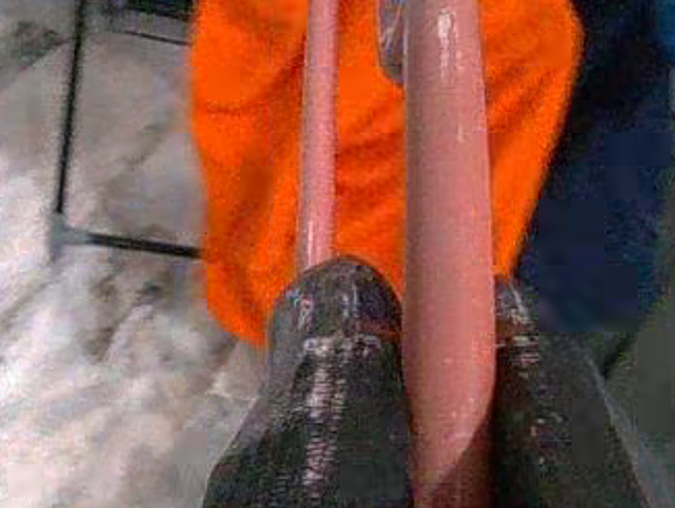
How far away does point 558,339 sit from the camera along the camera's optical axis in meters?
0.076

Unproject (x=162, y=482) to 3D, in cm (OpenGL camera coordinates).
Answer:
(-20.0, -26.0, -94.2)

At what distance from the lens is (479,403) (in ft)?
0.225

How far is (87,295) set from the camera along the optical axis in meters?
1.124

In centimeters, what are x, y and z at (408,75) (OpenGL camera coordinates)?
(0.7, 1.8, -8.3)

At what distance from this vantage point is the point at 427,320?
71mm

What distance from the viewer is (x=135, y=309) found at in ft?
3.701

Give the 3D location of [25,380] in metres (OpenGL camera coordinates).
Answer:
(-0.374, -0.152, -0.994)

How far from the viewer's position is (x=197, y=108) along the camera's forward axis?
0.782m

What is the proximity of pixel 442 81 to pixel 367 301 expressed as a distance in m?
0.022

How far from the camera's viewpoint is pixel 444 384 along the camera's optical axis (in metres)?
0.069

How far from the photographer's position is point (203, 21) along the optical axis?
748 millimetres

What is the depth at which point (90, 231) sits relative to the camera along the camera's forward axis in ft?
3.914

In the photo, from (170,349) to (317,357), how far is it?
3.450ft
